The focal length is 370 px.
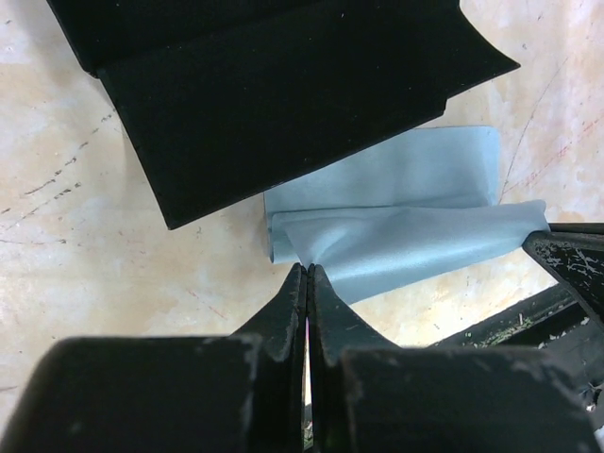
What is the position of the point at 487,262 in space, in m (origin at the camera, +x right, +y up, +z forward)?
(0.109, -0.022, 0.222)

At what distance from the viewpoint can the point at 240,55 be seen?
5.27 inches

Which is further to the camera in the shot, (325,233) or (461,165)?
(461,165)

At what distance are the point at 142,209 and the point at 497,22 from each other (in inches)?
7.57

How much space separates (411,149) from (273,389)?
6.17 inches

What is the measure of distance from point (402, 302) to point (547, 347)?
0.143m

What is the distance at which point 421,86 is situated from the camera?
0.145 metres

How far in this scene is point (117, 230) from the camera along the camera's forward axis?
0.456ft

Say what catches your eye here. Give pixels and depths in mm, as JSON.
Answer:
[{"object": "black case", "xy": [283, 94], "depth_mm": 139}, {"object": "light-blue cloth", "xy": [406, 231], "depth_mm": 168}]

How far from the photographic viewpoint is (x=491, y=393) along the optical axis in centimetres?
3.1

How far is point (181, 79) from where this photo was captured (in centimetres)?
12.9

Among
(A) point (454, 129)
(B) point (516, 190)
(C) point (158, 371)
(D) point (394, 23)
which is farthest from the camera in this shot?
(B) point (516, 190)

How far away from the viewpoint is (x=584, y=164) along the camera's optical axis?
0.775ft

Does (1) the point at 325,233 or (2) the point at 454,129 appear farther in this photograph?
(2) the point at 454,129

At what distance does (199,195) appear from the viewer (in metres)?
0.116

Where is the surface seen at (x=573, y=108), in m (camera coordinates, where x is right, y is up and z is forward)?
(0.161, 0.072, 0.220)

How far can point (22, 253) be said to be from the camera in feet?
0.422

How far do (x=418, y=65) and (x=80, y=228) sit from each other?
146 millimetres
